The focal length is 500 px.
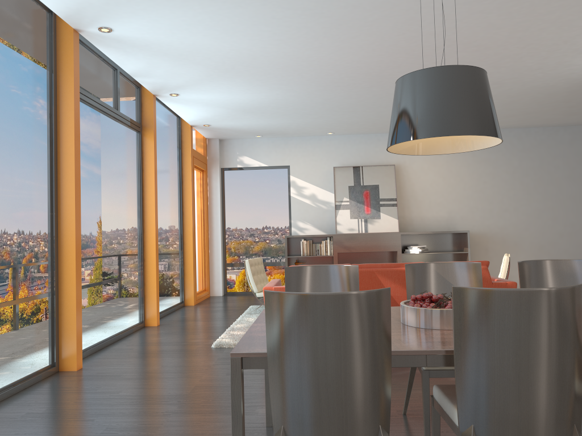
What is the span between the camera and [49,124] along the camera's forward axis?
180 inches

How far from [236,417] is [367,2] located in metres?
3.61

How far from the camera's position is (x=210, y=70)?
5.97 meters

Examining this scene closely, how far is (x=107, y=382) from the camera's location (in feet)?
13.6

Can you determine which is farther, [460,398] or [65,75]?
[65,75]

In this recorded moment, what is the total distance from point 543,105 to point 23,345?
797cm

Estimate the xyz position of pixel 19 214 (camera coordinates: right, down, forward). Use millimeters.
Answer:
(-2198, 10, 4083)

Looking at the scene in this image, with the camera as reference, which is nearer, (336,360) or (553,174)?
(336,360)

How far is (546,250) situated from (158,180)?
7.39 m

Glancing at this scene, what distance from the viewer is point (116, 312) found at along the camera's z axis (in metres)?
5.93

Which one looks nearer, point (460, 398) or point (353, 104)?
point (460, 398)

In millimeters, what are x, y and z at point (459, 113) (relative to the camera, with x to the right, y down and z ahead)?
(773, -458, 2312)

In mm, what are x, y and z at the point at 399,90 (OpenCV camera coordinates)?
(541, -615, 2518)

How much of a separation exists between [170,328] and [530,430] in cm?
537

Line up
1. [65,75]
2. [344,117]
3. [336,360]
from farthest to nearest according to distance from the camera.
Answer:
[344,117]
[65,75]
[336,360]

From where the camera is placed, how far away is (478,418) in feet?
5.99

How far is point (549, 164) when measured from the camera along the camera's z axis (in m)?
9.84

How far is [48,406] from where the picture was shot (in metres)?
3.58

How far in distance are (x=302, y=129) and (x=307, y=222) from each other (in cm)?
186

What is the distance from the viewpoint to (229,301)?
917 centimetres

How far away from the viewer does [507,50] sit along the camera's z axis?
220 inches

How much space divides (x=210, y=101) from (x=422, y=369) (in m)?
5.58

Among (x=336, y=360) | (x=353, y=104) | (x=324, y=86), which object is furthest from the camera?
(x=353, y=104)
